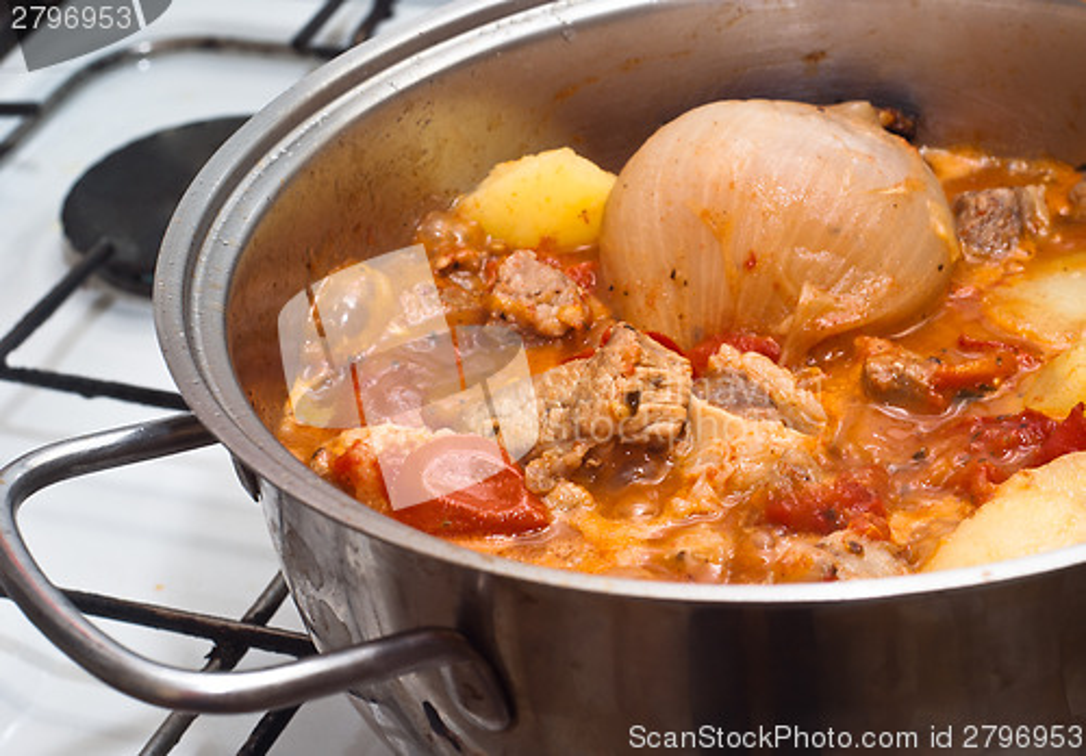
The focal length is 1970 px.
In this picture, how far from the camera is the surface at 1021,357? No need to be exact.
415 mm

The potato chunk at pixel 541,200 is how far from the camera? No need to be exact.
454 mm

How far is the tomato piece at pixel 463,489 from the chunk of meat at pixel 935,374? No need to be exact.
103 mm

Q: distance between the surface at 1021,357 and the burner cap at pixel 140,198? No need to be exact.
236 mm

